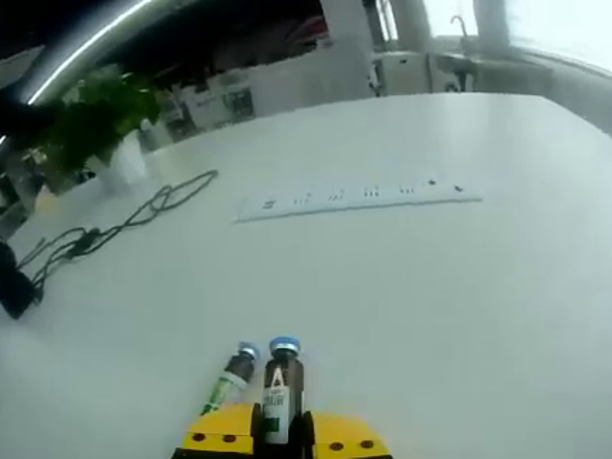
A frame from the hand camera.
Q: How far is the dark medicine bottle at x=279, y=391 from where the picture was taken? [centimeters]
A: Depth: 10.3 cm.
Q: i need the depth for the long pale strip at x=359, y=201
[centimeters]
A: 33.9 cm or so.
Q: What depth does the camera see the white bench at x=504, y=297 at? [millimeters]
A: The depth is 185 mm.
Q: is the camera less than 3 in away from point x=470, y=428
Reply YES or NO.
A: NO
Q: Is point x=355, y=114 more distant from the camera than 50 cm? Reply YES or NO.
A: YES
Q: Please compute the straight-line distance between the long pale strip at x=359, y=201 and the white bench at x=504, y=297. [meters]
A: About 0.194 m apart.
